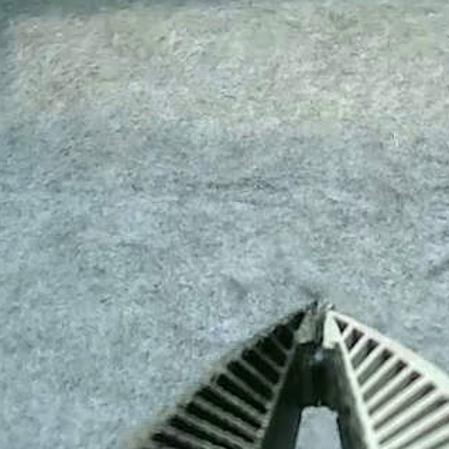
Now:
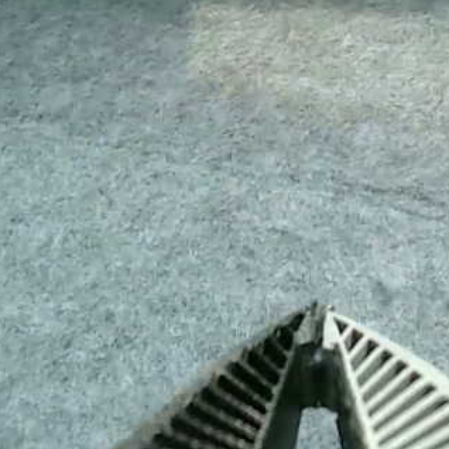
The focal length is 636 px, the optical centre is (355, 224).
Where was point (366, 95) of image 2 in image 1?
[198, 90]
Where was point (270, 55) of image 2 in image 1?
[97, 64]
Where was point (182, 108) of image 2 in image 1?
[13, 133]
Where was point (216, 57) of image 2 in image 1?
[42, 73]
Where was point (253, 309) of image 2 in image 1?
[111, 330]
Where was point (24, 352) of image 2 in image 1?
out of view
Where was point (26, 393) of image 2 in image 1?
out of view
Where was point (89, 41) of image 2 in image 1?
out of view
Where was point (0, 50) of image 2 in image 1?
out of view
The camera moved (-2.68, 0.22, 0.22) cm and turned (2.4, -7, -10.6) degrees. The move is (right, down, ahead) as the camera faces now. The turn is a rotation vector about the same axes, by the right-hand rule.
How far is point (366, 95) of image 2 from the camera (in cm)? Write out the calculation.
Match in image 1: (198, 90)
Lens distortion: small
Corrected for the turn = (198, 90) rotated by (-2.4, 7, 10.6) degrees = (303, 101)
Shift in x = 303 - 366 = -63 px
Pixels from centre = 303 - 355 = -52 px
Depth = (focal length × move right - pixels from centre × move ahead) / shift = (636 × (-2.68) - (-52) × 0.22) / (-63) = (-1704.48 - (-11.44)) / (-63) = -1693.04 / (-63) = 26.9 cm
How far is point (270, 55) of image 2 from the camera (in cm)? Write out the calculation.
Match in image 1: (97, 64)
Lens distortion: small
Corrected for the turn = (97, 64) rotated by (-2.4, 7, 10.6) degrees = (215, 62)
Shift in x = 215 - 270 = -55 px
Pixels from centre = 215 - 355 = -140 px
Depth = (focal length × move right - pixels from centre × move ahead) / shift = (636 × (-2.68) - (-140) × 0.22) / (-55) = (-1704.48 - (-30.8)) / (-55) = -1673.68 / (-55) = 30.4 cm
